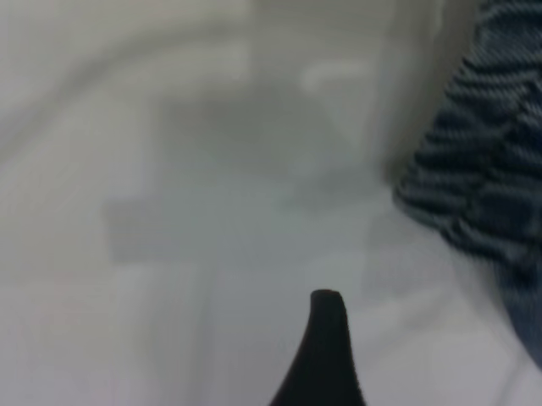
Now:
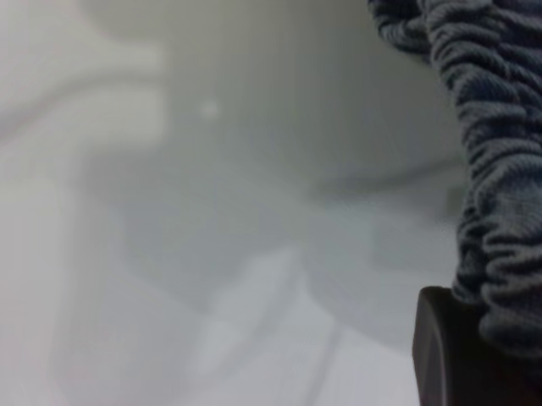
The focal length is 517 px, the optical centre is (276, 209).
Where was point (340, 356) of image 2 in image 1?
out of view
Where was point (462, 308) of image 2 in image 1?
on the gripper
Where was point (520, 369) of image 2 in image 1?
on the gripper
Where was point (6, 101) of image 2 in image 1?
out of view
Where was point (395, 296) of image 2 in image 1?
out of view
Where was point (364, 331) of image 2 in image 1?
out of view
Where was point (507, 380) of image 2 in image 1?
on the gripper
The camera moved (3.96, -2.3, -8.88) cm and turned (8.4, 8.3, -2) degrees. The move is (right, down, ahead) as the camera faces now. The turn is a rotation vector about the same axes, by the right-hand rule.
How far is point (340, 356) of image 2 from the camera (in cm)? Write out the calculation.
In image 1: out of view, so can't triangulate
Estimated depth ≈ 23.6 cm
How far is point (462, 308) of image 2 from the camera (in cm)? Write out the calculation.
In image 1: it moves with the camera, so can't triangulate
Estimated depth ≈ 11.5 cm
